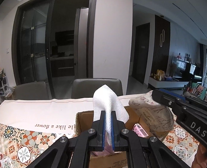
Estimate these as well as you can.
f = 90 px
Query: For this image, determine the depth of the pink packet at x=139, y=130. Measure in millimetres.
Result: 280 millimetres
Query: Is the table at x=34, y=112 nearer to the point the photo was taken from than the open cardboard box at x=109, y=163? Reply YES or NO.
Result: NO
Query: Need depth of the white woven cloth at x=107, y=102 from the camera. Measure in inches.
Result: 5.2 inches
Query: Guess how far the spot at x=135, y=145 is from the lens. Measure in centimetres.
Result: 5.6 centimetres
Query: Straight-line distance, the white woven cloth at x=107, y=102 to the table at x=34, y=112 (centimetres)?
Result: 53.7 centimetres
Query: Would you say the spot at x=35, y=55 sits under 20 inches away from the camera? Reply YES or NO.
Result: NO
